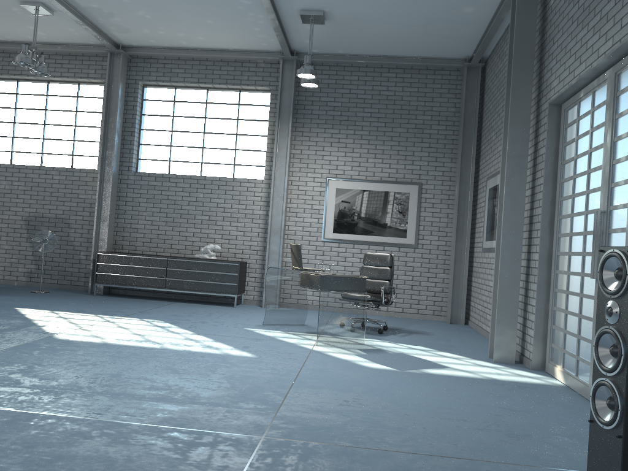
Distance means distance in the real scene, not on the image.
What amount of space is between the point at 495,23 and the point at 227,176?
461 cm

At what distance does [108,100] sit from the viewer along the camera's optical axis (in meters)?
8.76

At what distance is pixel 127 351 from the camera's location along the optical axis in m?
4.57

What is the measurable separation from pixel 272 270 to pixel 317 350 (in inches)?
65.1

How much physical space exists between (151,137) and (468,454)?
776 centimetres

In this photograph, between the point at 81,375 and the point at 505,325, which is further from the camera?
the point at 505,325

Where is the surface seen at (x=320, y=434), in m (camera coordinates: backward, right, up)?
(-2.86, 0.03, -1.05)

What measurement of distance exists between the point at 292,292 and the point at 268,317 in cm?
45

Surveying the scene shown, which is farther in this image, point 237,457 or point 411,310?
point 411,310

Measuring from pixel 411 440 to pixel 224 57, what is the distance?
23.7 ft

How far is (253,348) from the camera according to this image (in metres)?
5.07

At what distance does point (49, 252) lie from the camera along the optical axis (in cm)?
901

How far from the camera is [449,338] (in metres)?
6.64

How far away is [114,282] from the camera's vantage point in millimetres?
8344

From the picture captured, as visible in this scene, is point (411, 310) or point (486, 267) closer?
point (486, 267)

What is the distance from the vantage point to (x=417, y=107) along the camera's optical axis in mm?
8501

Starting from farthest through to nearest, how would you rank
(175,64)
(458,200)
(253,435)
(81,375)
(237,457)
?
1. (175,64)
2. (458,200)
3. (81,375)
4. (253,435)
5. (237,457)

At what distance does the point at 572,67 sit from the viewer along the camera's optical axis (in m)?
4.53

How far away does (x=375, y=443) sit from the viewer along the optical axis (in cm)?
279

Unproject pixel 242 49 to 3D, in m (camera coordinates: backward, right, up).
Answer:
(-8.52, -1.12, 2.92)

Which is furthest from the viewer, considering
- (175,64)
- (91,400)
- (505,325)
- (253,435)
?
(175,64)

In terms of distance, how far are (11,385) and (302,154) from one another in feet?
19.7

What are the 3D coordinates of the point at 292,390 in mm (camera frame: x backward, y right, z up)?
(-3688, -143, -1054)
